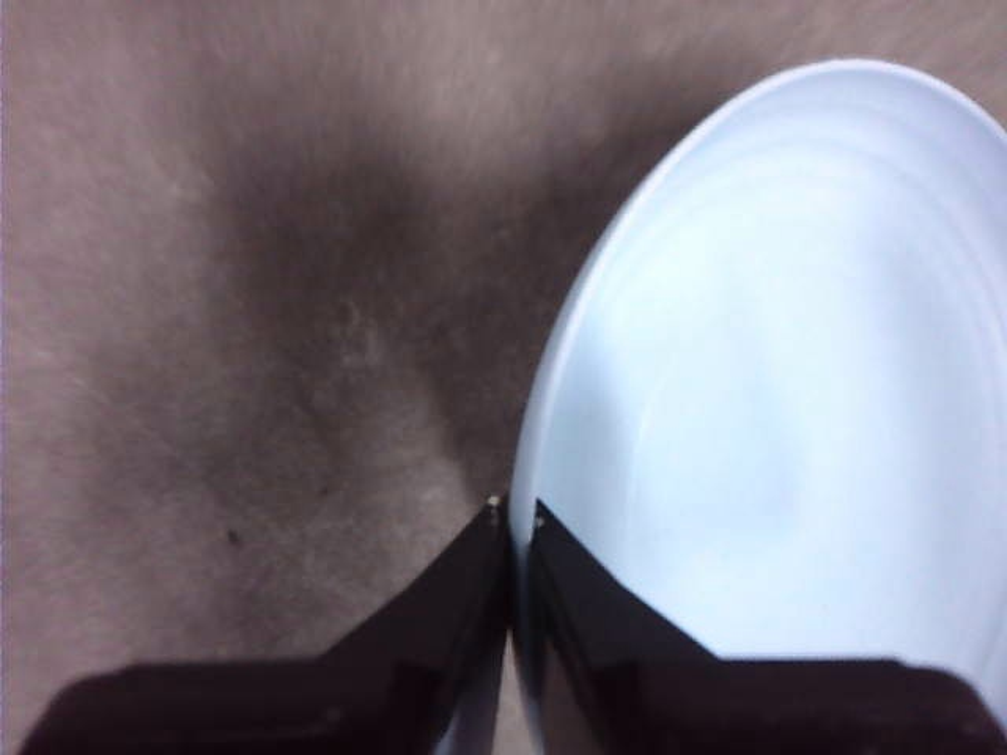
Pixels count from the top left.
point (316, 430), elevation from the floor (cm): 0
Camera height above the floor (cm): 23
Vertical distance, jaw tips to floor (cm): 10
